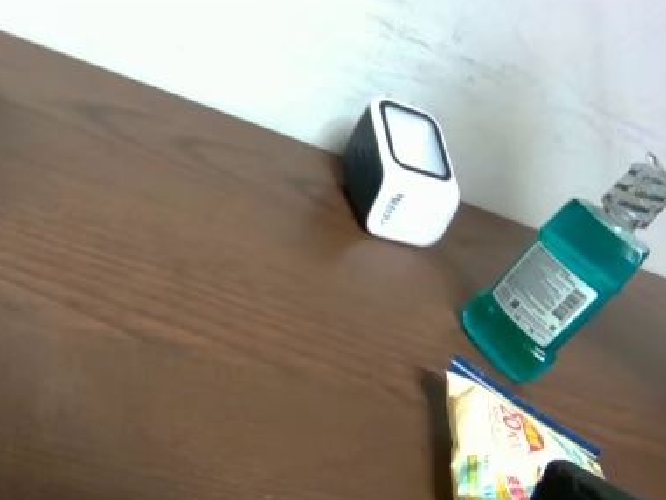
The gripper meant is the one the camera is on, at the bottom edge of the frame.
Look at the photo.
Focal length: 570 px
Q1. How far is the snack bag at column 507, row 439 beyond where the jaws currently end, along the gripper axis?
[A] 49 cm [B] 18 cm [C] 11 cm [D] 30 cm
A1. [B]

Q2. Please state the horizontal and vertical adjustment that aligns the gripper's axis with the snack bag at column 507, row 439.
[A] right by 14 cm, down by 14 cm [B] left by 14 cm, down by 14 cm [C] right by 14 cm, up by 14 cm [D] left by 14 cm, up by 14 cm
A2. [A]

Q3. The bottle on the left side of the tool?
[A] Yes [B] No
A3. [B]

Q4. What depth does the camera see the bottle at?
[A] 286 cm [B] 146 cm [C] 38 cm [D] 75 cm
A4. [C]

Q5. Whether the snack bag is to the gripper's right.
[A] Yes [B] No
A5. [A]

